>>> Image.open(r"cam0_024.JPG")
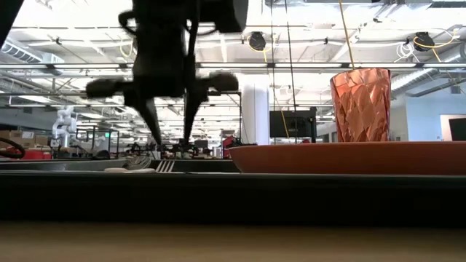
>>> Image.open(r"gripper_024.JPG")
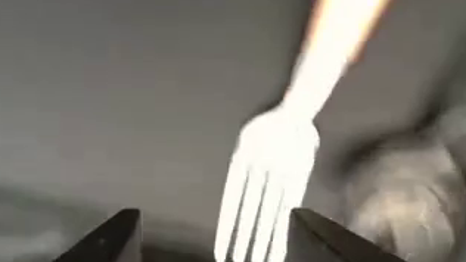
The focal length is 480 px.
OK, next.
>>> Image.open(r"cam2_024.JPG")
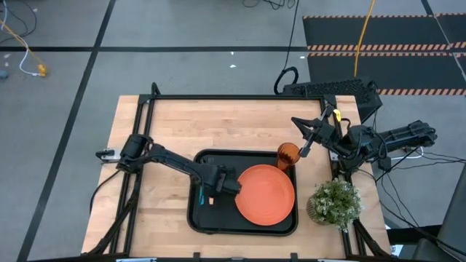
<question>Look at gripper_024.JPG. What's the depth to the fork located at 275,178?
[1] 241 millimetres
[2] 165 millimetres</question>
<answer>[2] 165 millimetres</answer>
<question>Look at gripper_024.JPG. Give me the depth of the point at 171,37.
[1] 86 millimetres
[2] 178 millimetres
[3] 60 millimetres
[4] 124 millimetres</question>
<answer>[4] 124 millimetres</answer>
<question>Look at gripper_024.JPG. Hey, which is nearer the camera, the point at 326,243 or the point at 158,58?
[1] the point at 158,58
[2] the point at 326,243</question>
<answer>[2] the point at 326,243</answer>
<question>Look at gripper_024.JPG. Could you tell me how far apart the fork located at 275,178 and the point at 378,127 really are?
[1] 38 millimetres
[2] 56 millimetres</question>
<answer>[1] 38 millimetres</answer>
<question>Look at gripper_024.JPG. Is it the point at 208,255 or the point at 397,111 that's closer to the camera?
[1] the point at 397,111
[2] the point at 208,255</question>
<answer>[1] the point at 397,111</answer>
